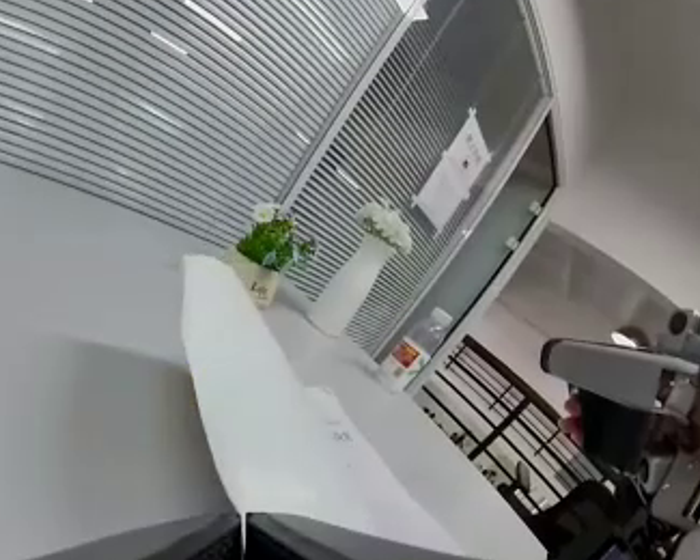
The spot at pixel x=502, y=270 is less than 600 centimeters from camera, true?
yes
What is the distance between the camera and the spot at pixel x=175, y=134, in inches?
27.8 inches
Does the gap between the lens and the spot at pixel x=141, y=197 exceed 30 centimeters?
yes
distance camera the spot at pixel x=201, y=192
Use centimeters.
82.1 centimeters
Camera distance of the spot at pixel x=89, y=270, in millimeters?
310 millimeters
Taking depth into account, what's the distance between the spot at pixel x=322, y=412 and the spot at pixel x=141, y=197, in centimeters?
70.8 centimeters
